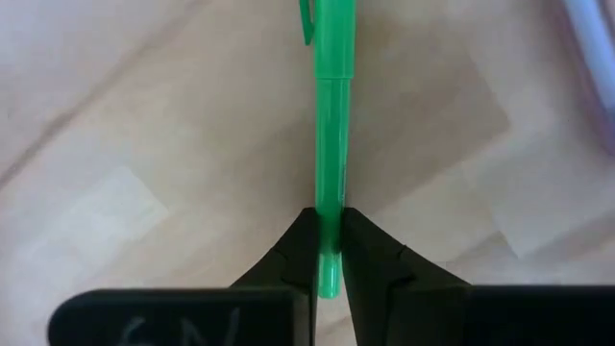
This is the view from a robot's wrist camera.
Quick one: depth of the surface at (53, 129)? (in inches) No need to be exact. That's 4 inches.
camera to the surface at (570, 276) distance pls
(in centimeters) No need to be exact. Roughly 11 centimeters from the viewpoint.
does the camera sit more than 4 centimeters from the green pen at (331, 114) Yes
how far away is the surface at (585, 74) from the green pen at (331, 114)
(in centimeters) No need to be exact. 7 centimeters
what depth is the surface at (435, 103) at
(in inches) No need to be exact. The camera is 4 inches from the surface at (435, 103).
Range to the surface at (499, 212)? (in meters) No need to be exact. It's 0.10 meters away.
